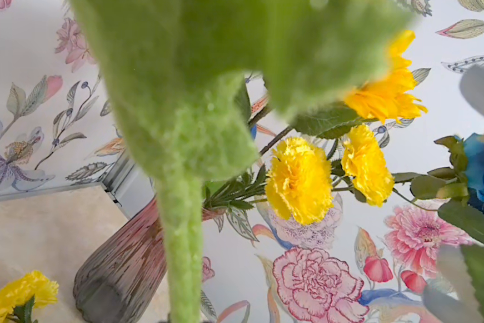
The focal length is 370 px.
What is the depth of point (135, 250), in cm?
46.5
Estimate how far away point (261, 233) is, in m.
0.706
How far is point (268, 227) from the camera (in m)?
0.701
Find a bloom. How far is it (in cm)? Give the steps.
Location: (319, 290)
Opposite edges: (291, 314), (347, 264)
Size in pixels = √((347 - 291)² + (314 - 264)²) = 75 px
Actual size ≈ 13.3 cm
Distance = focal length × actual size / size in pixels = 370 × 13.3 / 75 = 65.6 cm
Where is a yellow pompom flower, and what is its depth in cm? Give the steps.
Location: (297, 186)
Opposite edges: (268, 172), (331, 188)
Size in pixels = √((331 - 268)² + (188 - 172)²) = 65 px
Actual size ≈ 5.9 cm
Distance = focal length × actual size / size in pixels = 370 × 5.9 / 65 = 33.6 cm
